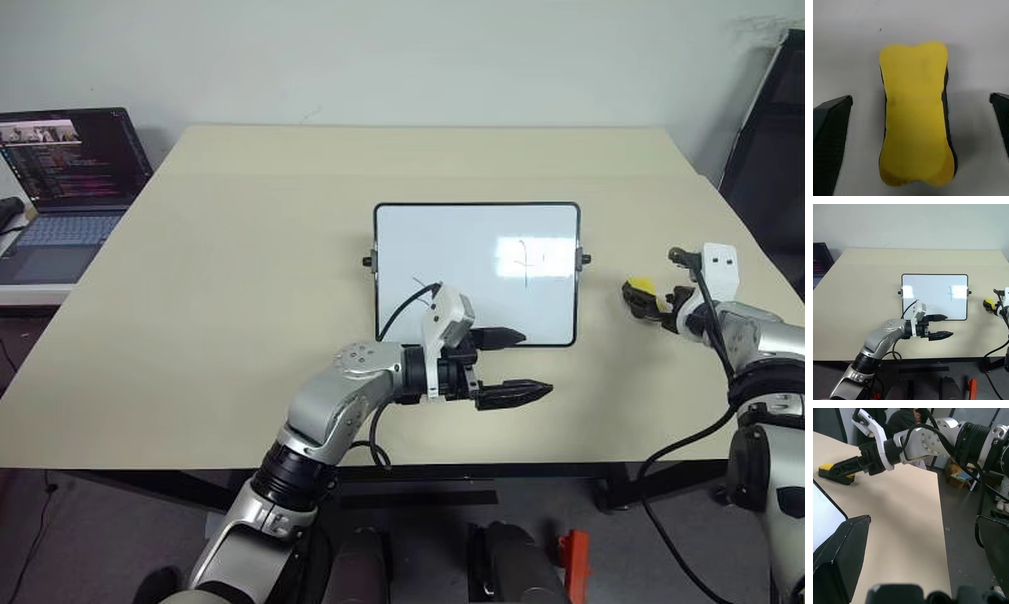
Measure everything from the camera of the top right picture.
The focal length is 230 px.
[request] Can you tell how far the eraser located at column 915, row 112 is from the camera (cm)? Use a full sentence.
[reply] The camera is separated from the eraser located at column 915, row 112 by 10.2 centimeters.
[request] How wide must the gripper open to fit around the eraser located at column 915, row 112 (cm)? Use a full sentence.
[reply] To grasp the eraser located at column 915, row 112, the gripper must open about 2.8 centimeters.
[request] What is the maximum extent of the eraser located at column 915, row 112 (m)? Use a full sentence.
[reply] The longest visible dimension of the eraser located at column 915, row 112 is 0.065 meters.
